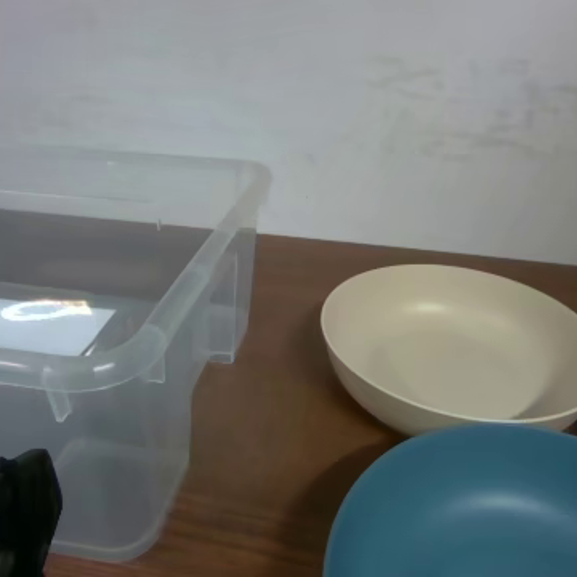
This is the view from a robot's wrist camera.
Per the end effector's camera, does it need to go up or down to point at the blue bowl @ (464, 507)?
down
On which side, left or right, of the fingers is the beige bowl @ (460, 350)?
right
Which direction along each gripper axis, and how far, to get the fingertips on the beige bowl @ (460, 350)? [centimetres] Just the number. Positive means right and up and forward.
[12.5, -15.6, 30.0]
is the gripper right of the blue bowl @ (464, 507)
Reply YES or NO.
NO
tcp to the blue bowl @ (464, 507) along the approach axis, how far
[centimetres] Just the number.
13.5
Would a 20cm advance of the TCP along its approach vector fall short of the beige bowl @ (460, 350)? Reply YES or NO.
YES
